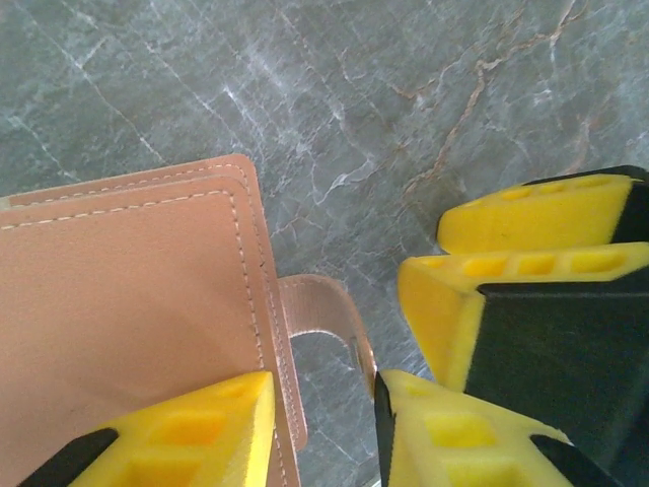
remaining fingertip advance to the card holder at (122, 305): 5 millimetres
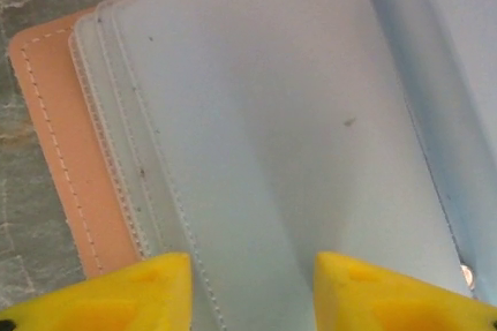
remaining fingertip advance to the card holder at (46, 132): 22 millimetres
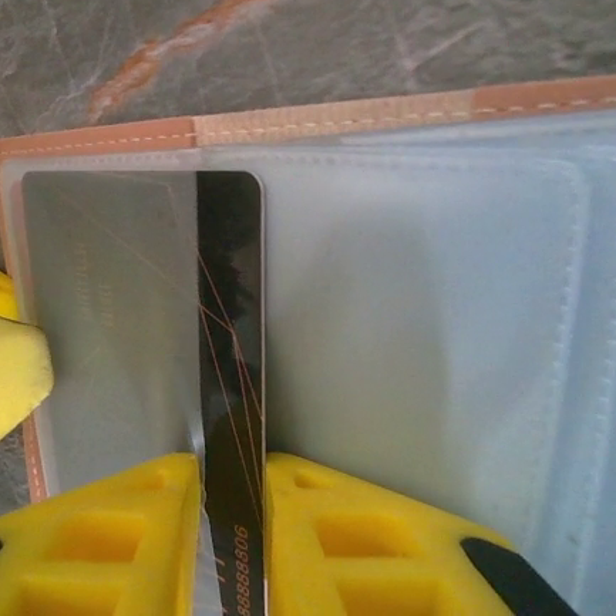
remaining fingertip advance to the black card at (231, 346): 8 millimetres
